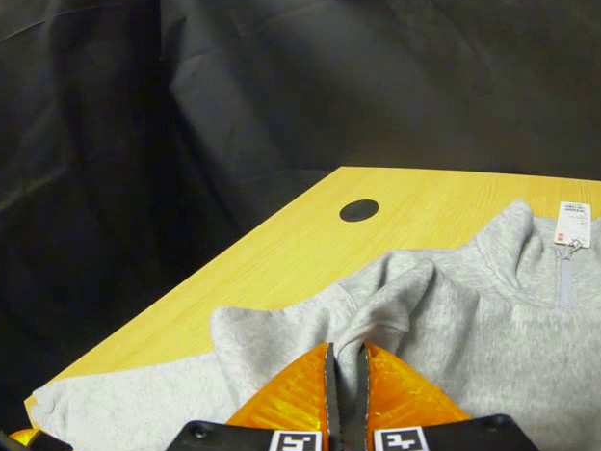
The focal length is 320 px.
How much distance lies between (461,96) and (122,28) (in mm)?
818

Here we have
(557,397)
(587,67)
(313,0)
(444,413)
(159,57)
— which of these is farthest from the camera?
(159,57)

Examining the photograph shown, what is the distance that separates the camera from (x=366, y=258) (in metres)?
0.338

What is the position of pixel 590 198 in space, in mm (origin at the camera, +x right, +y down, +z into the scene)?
(359, -32, 255)

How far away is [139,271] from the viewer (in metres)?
0.780

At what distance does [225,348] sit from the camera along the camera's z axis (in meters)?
0.219

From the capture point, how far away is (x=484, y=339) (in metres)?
0.173

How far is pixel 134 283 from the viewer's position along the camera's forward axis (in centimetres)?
77.1

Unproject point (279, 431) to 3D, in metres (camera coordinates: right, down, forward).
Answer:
(-0.009, 0.066, 0.069)

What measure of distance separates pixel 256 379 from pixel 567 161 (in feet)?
1.506

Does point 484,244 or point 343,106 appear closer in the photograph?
point 484,244

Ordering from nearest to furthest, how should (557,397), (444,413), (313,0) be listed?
(444,413)
(557,397)
(313,0)

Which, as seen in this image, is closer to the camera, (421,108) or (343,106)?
(421,108)

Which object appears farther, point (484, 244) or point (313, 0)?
point (313, 0)

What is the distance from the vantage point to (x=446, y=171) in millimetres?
453

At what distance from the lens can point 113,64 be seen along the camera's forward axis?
0.562 m

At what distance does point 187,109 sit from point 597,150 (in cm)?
88.3

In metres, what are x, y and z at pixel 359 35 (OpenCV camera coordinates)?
(0.080, -0.333, 0.384)

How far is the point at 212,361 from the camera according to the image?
25.4 cm

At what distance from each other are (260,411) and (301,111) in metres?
0.591

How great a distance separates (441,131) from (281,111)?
343mm

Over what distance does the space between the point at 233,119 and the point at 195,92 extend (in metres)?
0.145

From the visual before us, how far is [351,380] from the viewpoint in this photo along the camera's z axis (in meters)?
0.109
